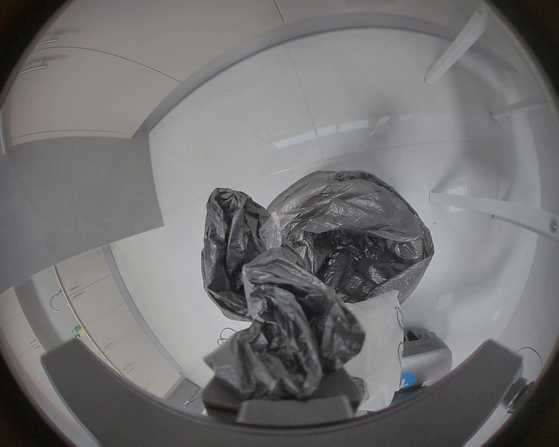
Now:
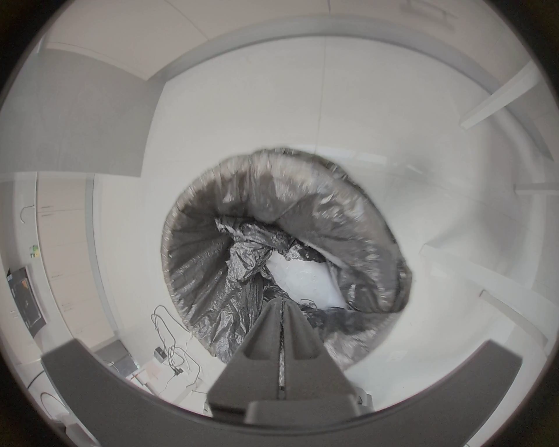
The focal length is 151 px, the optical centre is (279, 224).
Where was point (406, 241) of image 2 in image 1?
[414, 194]
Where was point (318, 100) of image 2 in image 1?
[306, 105]
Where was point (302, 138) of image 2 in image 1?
[306, 143]
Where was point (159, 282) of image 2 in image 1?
[218, 308]
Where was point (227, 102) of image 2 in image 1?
[224, 131]
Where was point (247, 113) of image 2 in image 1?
[248, 136]
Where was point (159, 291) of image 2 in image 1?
[220, 316]
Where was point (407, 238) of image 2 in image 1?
[414, 191]
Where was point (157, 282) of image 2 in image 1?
[215, 309]
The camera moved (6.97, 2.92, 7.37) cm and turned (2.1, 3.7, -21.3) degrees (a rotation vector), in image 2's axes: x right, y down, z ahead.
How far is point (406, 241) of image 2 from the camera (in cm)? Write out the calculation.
In image 1: (414, 194)
Lens distortion: too large to triangulate
Estimated depth ≈ 27.6 cm
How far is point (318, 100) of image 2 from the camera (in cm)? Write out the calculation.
In image 1: (306, 105)
Lens distortion: too large to triangulate
Estimated depth ≈ 29.6 cm
